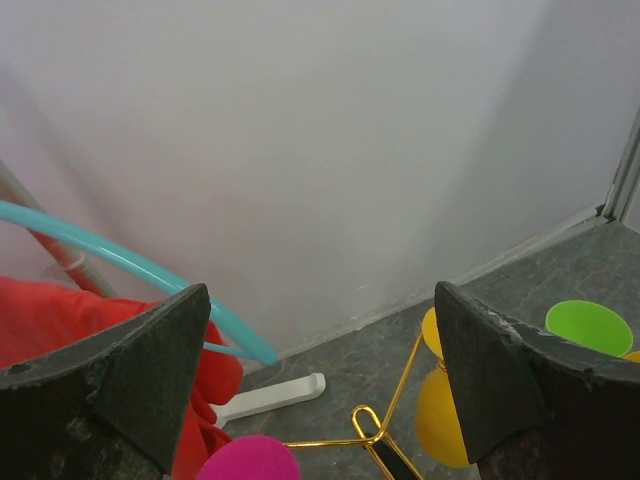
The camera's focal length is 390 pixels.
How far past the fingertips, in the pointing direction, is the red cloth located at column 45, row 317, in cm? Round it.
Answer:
Approximately 5cm.
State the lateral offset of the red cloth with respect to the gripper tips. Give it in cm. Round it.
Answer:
Maybe 19cm left.
